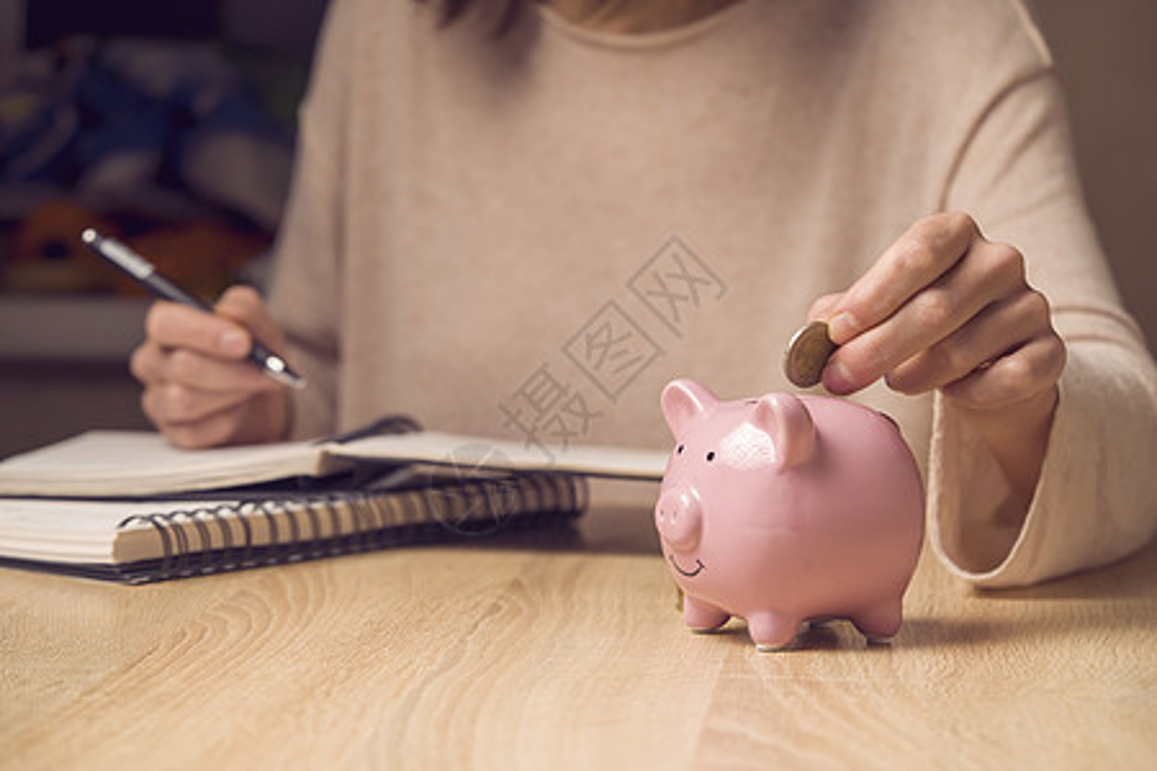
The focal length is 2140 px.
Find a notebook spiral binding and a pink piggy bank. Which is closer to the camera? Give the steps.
Notebook spiral binding: pixel (348, 525), depth: about 87.6 cm
Pink piggy bank: pixel (788, 512), depth: about 70.6 cm
Compare the depths: 70.6 < 87.6
Closer to the camera: pink piggy bank
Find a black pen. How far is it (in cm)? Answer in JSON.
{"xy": [183, 299], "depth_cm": 100.5}
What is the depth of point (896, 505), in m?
0.72
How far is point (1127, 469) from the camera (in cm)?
86.8
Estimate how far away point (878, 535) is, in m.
0.72
